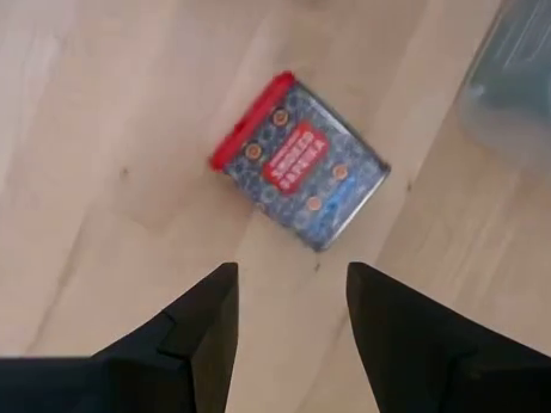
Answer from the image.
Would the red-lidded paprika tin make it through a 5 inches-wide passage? yes
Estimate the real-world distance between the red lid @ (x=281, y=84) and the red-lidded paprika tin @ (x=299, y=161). Straight line: 1.7 inches.
